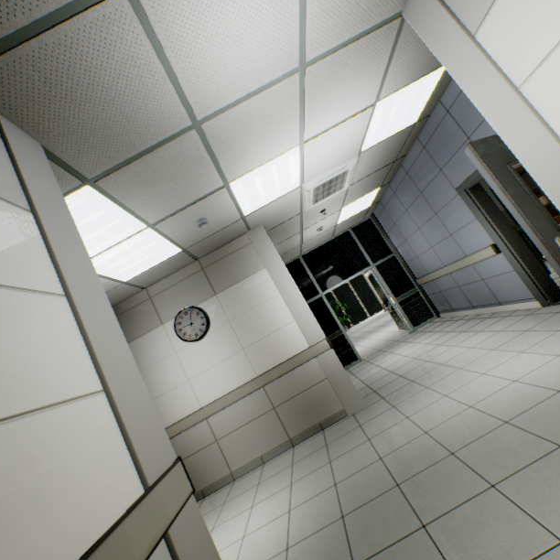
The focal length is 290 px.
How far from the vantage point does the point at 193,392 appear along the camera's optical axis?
4.58 meters

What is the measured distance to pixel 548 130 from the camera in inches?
75.9

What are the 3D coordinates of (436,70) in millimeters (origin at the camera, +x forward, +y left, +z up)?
(3511, -1869, 2488)

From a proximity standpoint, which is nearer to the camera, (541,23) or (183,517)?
(183,517)

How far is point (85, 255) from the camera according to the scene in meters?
1.73

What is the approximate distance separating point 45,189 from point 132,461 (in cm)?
155

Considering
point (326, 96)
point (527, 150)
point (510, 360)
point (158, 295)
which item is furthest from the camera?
point (158, 295)

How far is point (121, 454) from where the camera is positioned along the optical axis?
4.05ft

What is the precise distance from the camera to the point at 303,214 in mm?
5540

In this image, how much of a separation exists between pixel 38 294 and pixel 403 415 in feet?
11.8

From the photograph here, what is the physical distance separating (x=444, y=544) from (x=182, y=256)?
421 cm

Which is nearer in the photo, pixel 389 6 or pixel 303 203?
pixel 389 6

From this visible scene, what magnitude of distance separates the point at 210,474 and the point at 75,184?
166 inches

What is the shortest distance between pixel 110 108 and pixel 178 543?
2474 millimetres

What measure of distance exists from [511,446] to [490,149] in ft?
7.56

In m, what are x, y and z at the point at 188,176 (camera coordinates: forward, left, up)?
(2.95, 0.91, 1.04)

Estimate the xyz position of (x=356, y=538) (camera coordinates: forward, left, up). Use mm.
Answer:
(2004, -528, -1785)

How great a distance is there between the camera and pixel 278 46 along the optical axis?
217 centimetres

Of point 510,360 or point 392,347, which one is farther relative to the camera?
point 392,347

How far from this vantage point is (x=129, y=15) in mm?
1571

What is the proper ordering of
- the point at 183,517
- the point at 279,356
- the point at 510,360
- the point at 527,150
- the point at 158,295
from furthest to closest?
1. the point at 158,295
2. the point at 279,356
3. the point at 510,360
4. the point at 527,150
5. the point at 183,517

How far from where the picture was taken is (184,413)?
4535 mm

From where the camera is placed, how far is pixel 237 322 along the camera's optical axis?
4.72 m
